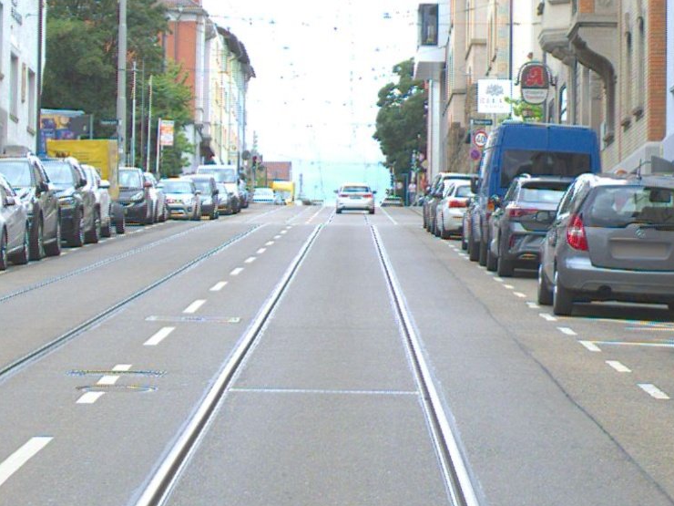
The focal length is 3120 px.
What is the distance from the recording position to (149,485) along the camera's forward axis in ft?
49.8

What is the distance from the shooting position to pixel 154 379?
881 inches

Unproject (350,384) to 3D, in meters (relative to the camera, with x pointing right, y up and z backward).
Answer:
(0.10, -0.94, -22.47)

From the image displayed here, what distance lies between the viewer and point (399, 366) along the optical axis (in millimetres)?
24628

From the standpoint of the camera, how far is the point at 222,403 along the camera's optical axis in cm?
2058

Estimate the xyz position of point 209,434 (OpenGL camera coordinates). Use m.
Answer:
(-0.75, -1.06, -18.34)

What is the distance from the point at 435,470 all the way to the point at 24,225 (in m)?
30.0

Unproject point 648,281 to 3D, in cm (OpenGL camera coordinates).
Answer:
(339, -31, -3398)

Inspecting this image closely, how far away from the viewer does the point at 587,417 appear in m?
19.9

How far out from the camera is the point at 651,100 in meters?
65.4

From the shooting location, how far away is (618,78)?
244 ft

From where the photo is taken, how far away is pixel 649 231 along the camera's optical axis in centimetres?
3405

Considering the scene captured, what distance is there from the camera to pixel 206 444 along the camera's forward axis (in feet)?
57.2
